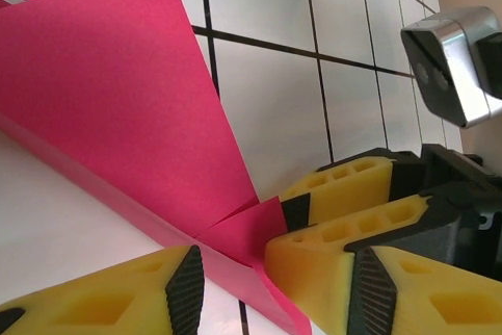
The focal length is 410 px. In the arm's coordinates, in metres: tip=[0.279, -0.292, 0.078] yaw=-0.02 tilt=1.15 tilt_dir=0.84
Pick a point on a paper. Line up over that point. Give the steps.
Paper: at (87, 71)
Spot straight below the gripper: (104, 257)
Offset right in the image ≈ -0.023 m
Offset up in the image ≈ 0.053 m
Image right, in the arm's axes = (cos(yaw), sin(yaw)) = (cos(-0.02), sin(-0.02)) = (1.000, -0.020)
Image up, in the arm's axes = (-sin(yaw), cos(yaw)) = (0.020, 1.000)
Move = offset right · image right + offset up · image up = -0.023 · (1.000, -0.020) + 0.053 · (0.020, 1.000) = (-0.022, 0.053) m
New position = tip + move = (0.279, -0.292) + (-0.022, 0.053) = (0.257, -0.239) m
Length of the move = √((-0.022)² + 0.053²) = 0.057 m
Lined up before the move (within 0.02 m)? 0.057 ≥ 0.02, so no
